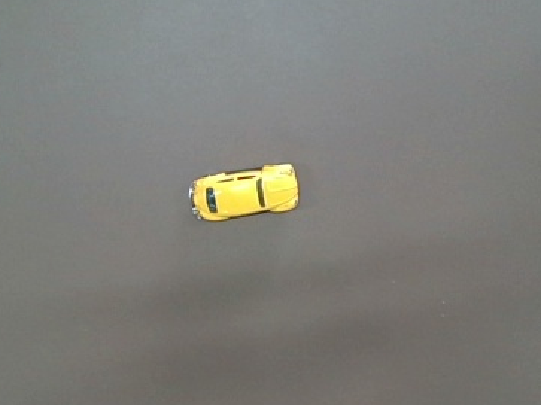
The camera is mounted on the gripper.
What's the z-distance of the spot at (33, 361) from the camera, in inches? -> roughly 24.6 inches
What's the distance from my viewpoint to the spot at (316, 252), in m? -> roughly 0.617 meters
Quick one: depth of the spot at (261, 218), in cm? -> roughly 61.0 centimeters
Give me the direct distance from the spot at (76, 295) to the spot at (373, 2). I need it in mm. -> roughly 429 millimeters
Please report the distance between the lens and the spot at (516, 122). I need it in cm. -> roughly 60.2 centimeters
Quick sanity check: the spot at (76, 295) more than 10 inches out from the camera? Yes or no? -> yes
